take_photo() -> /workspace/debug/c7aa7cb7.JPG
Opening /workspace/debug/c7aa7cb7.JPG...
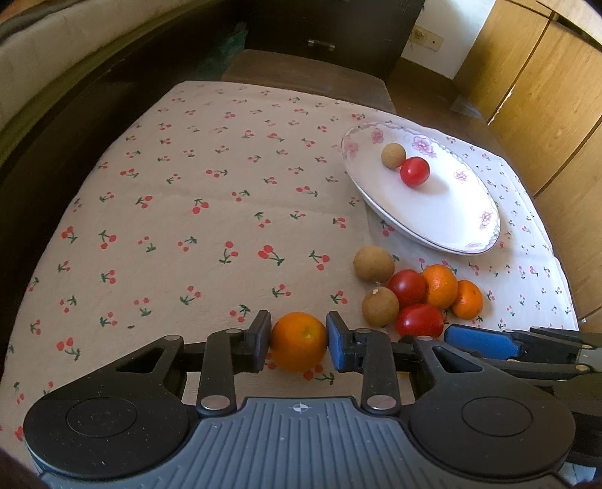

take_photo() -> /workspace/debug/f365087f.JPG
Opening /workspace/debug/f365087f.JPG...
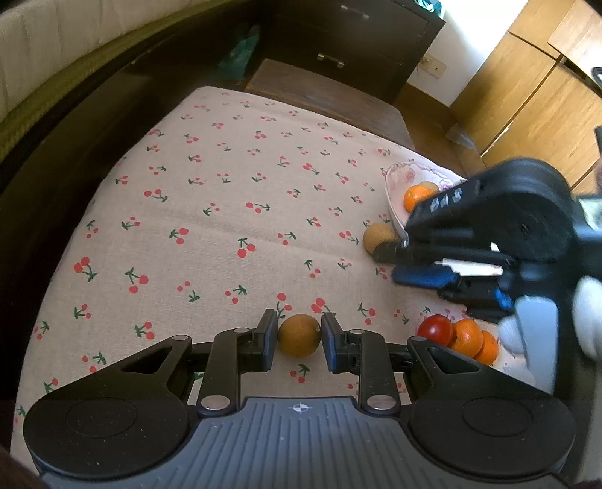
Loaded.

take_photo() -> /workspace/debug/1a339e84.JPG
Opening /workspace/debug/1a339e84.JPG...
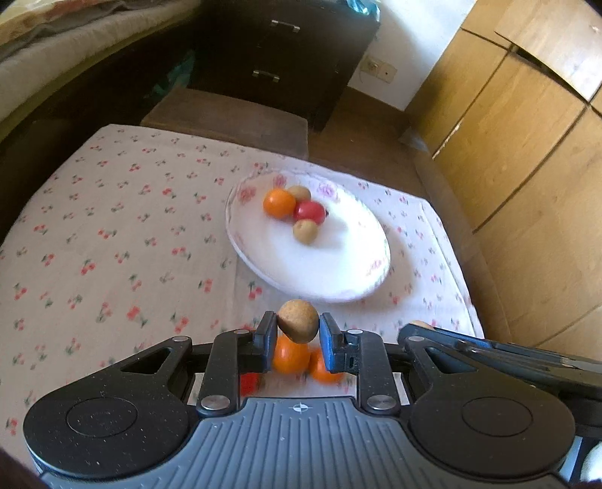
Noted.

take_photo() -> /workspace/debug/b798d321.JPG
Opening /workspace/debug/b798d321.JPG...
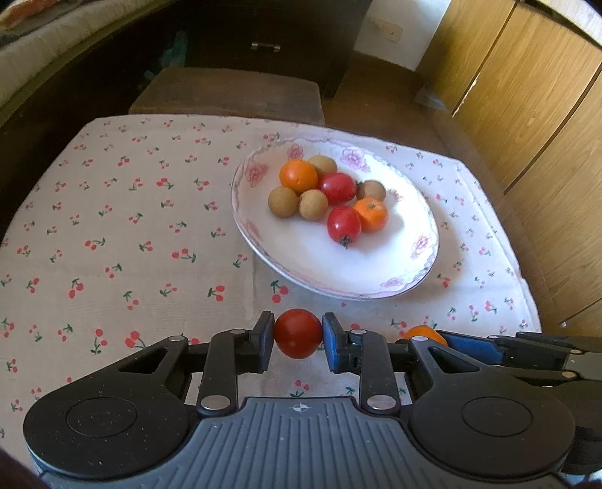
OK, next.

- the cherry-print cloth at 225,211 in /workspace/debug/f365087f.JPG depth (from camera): 8in.
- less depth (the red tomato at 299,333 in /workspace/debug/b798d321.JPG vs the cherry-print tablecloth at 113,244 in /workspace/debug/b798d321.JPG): The red tomato.
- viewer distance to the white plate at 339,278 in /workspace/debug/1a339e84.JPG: 12in.
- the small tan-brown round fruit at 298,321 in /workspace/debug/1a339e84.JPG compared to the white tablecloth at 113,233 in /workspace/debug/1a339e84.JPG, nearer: The small tan-brown round fruit.
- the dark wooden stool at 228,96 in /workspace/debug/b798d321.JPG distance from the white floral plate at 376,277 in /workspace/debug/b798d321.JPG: 12in.
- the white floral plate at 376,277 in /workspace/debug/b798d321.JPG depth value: 9in.
